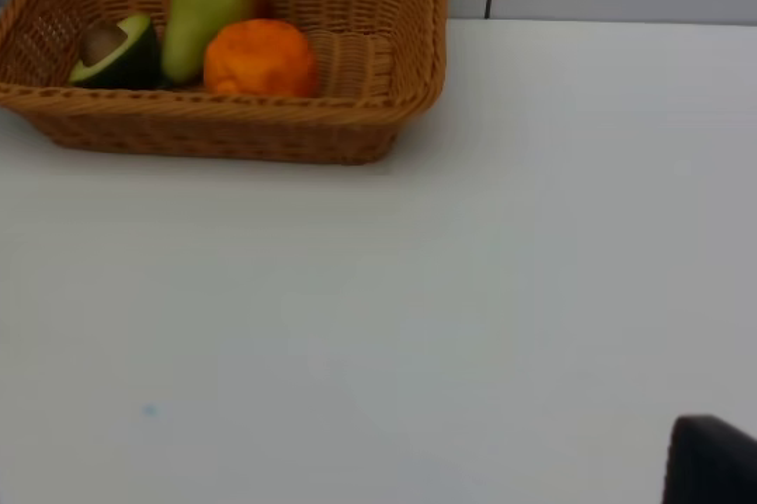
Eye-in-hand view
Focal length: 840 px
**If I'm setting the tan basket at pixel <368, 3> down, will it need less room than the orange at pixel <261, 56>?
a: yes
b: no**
b: no

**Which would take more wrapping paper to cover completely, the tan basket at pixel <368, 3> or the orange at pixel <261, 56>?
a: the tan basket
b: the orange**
a: the tan basket

